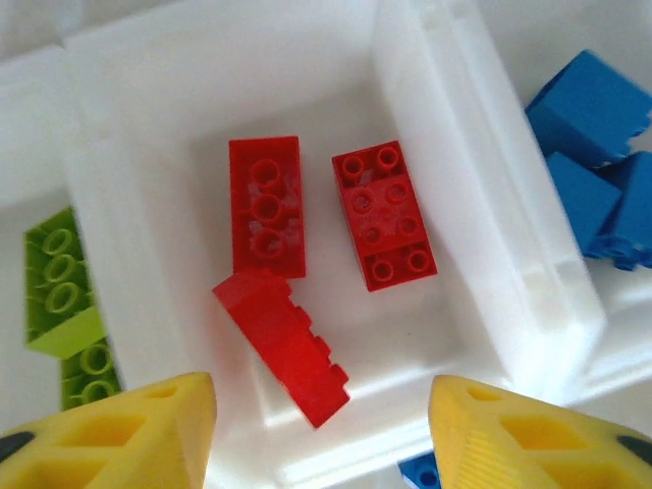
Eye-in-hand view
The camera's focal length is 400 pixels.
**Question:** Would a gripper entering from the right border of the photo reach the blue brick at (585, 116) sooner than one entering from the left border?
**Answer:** yes

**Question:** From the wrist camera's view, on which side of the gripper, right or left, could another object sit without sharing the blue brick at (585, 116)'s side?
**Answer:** left

